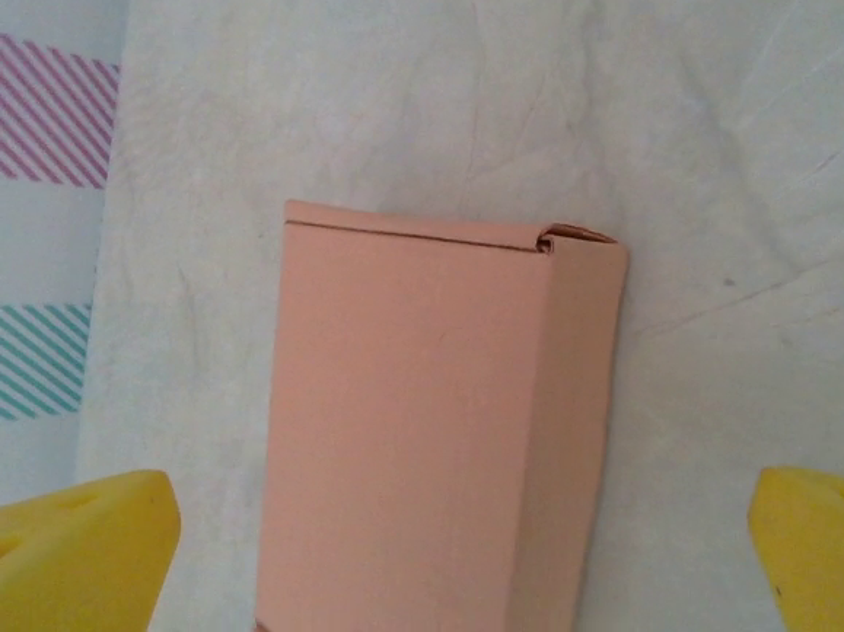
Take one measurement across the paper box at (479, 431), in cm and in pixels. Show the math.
True span ≈ 10.8 cm
Edges: (270, 415), (606, 441)
Span in pixels = √((606 - 270)² + (441 - 415)²) = 337 px
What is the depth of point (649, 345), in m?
0.155
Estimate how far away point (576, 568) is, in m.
0.158
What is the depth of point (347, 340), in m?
0.167
